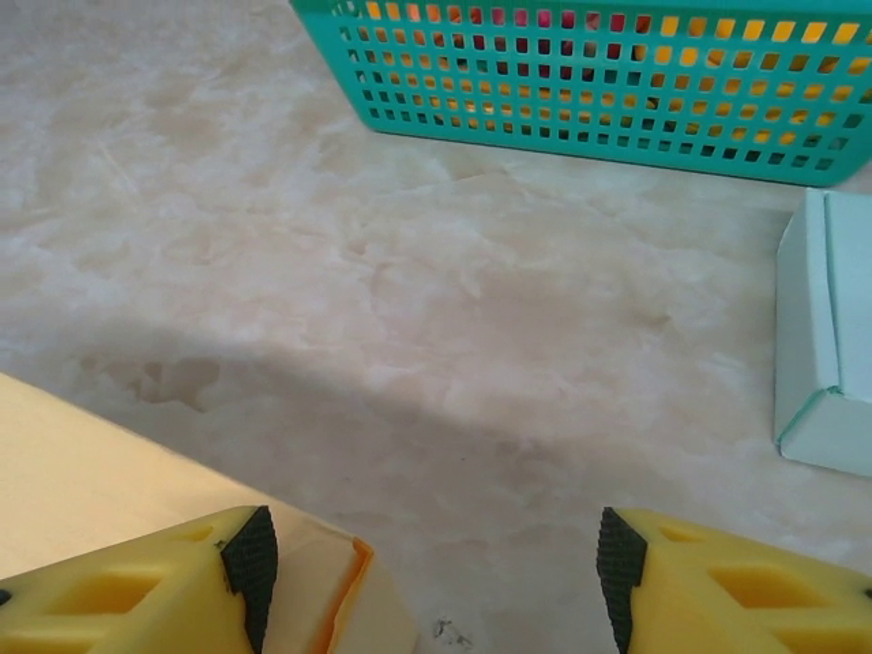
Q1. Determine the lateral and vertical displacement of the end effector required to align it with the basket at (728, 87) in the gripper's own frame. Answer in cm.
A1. Go 13 cm to the right and 7 cm up.

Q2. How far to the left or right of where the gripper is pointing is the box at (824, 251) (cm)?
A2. Looks like 15 cm to the right.

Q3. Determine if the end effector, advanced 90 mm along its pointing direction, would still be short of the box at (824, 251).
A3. yes

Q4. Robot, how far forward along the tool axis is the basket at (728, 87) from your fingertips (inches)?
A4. Close to 8 in.

